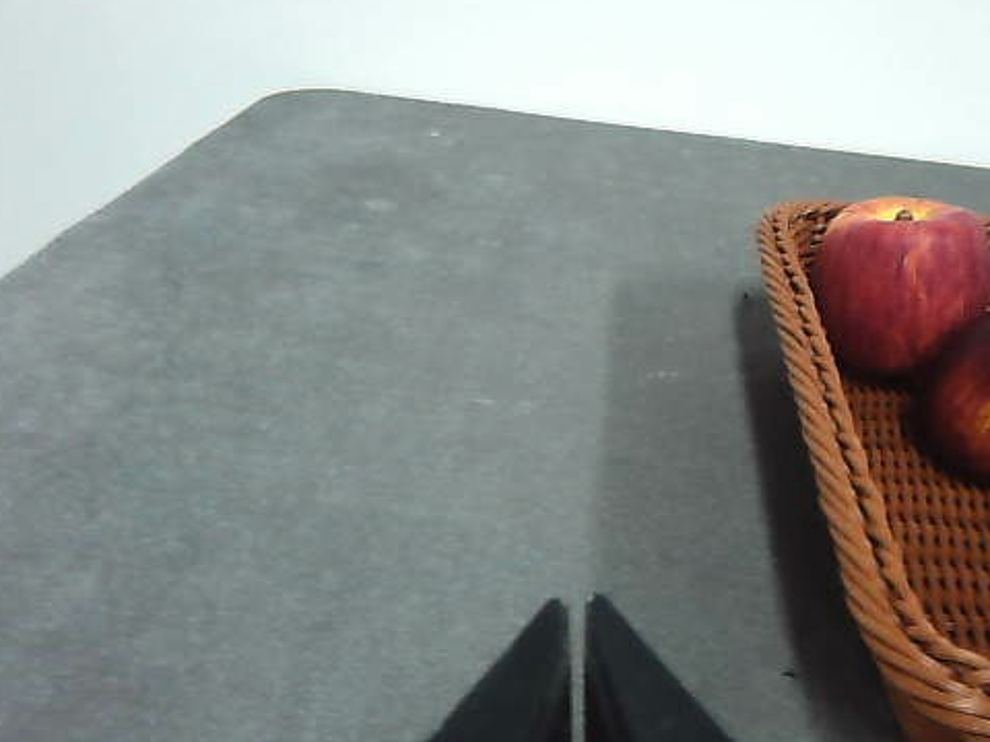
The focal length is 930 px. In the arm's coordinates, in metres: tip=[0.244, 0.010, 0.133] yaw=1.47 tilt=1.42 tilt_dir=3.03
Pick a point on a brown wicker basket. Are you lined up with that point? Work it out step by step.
Brown wicker basket: at (873, 588)
Spot straight below the gripper: below the image
Gap right in the image ≈ 0.070 m
Gap up in the image ≈ 0.071 m
Image right, in the arm's axes = (cos(yaw), sin(yaw)) = (cos(1.47), sin(1.47)) = (0.101, 0.995)
Image up, in the arm's axes = (-sin(yaw), cos(yaw)) = (-0.995, 0.101)
Move = gap right × image right + gap up × image up = 0.070 × (0.101, 0.995) + 0.071 × (-0.995, 0.101) = (-0.064, 0.077) m
Target = tip + move = (0.244, 0.010) + (-0.064, 0.077) = (0.180, 0.087) m
Distance to move = √((-0.064)² + 0.077²) = 0.100 m
Lined up (within 0.02 m)? 0.100 ≥ 0.02, so no
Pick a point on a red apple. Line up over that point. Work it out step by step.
Red apple: at (904, 281)
Spot straight below the gripper: below the image
Gap right in the image ≈ 0.126 m
Gap up in the image ≈ 0.240 m
Image right, in the arm's axes = (cos(yaw), sin(yaw)) = (cos(1.47), sin(1.47)) = (0.101, 0.995)
Image up, in the arm's axes = (-sin(yaw), cos(yaw)) = (-0.995, 0.101)
Move = gap right × image right + gap up × image up = 0.126 × (0.101, 0.995) + 0.240 × (-0.995, 0.101) = (-0.226, 0.150) m
Target = tip + move = (0.244, 0.010) + (-0.226, 0.150) = (0.018, 0.160) m
Distance to move = √((-0.226)² + 0.150²) = 0.271 m
Lined up before the move (within 0.02 m)? 0.271 ≥ 0.02, so no
